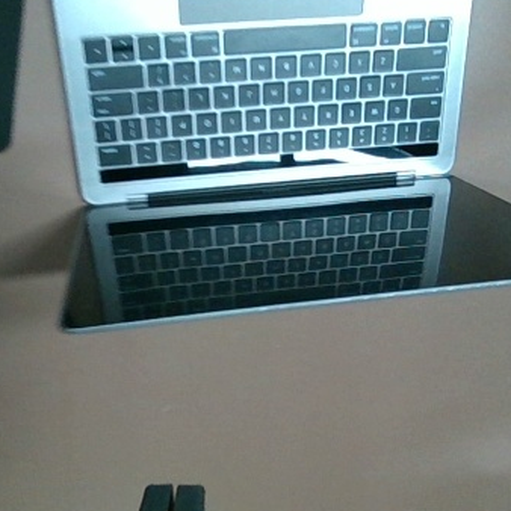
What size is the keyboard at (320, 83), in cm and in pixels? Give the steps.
True size ≈ 27.0 cm
Opposite edges: (91, 108), (444, 71)
Size in the image = √((444 − 91)² + (108 − 71)²) = 355 px
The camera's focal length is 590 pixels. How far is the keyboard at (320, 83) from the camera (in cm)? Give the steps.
Depth = focal length × true size ÷ size in the image = 590 × 27.0 ÷ 355 = 44.9 cm
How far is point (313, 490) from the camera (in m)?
0.613
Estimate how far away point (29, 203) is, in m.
0.451
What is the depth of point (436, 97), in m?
0.457
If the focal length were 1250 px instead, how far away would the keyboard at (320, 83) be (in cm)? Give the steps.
Depth = focal length × true size ÷ size in the image = 1250 × 27.0 ÷ 355 = 95.1 cm
